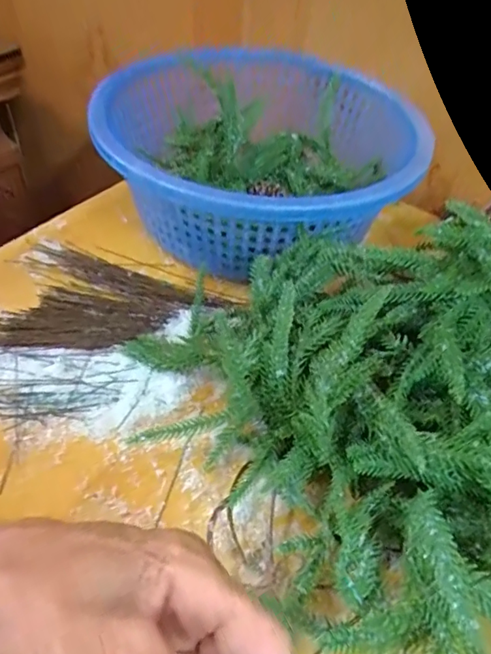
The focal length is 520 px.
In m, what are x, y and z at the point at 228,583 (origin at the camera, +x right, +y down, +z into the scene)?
(-0.006, 0.088, 0.179)

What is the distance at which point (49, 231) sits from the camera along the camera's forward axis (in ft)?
1.539

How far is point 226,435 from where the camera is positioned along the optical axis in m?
0.333

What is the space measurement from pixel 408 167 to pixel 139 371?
0.820 ft

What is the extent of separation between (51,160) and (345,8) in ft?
1.677

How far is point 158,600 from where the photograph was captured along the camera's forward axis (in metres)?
0.173

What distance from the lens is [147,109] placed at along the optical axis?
1.657ft

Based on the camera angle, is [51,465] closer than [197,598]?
No

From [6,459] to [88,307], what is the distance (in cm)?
13.2

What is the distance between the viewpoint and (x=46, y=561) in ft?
0.537

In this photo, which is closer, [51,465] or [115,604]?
[115,604]

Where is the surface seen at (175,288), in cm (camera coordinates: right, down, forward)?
(-5.8, -3.2, 43.1)

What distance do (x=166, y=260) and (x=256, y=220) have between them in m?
0.123

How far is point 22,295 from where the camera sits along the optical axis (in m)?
0.409

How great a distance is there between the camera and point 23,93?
70.2cm

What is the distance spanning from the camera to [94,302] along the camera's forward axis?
409mm

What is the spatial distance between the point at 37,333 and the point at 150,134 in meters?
0.241

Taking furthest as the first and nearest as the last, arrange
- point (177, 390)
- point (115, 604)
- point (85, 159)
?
point (85, 159)
point (177, 390)
point (115, 604)

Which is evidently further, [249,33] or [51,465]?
[249,33]

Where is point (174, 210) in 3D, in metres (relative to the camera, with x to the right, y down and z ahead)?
(-0.051, -0.084, 0.377)

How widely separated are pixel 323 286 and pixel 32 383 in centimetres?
20.5

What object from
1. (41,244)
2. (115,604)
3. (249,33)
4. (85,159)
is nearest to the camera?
(115,604)

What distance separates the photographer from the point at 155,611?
0.172 m
